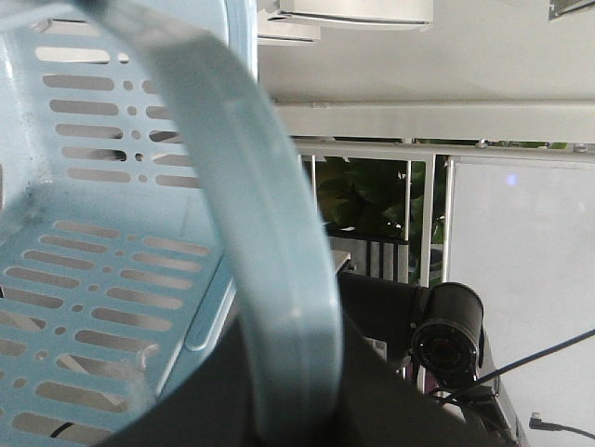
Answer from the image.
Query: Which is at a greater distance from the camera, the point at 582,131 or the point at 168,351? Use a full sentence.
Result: Of the point at 582,131 and the point at 168,351, the more distant from the viewpoint is the point at 582,131.
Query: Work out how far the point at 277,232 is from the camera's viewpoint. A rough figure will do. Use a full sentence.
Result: The estimated depth of the point at 277,232 from the camera is 7 cm.
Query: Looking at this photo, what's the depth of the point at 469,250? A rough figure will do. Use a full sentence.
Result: Measured from the camera, the point at 469,250 is 106 cm away.
